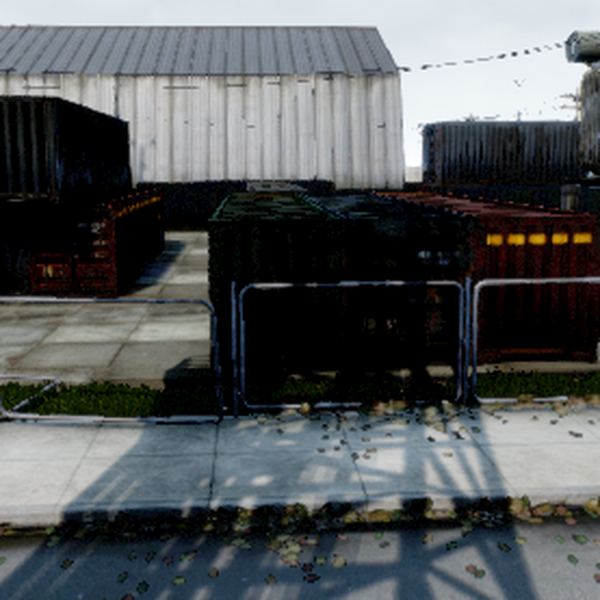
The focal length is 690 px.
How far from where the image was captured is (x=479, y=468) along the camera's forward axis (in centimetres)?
952

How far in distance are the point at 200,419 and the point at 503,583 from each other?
18.1 ft

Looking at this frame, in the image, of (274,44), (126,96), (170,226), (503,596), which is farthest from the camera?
(274,44)

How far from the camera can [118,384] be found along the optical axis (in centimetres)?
1298

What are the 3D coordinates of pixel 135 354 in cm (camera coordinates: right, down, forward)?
(-359, 112, 1514)

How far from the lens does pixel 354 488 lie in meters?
8.97

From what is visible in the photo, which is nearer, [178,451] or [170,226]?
[178,451]

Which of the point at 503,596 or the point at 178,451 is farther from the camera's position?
the point at 178,451

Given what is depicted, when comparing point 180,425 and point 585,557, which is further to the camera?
point 180,425

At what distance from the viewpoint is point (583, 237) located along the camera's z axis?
13.9 m

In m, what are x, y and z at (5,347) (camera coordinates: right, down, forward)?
(-6.69, 1.03, 15.71)

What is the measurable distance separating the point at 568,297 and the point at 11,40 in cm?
6071

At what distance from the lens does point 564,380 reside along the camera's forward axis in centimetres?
1319

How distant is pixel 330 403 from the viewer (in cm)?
1146

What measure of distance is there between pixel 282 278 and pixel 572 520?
6890 millimetres

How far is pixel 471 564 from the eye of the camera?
7695 mm

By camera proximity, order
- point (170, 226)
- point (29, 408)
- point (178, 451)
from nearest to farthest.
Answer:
point (178, 451) → point (29, 408) → point (170, 226)

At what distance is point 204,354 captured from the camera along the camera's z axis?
1512cm

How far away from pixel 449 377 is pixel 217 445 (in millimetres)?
5498

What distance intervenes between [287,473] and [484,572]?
2.86 meters

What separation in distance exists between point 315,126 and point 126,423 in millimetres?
47320

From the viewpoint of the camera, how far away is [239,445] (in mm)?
10309

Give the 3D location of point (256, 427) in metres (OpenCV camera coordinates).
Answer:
(-0.69, 1.95, 10.97)
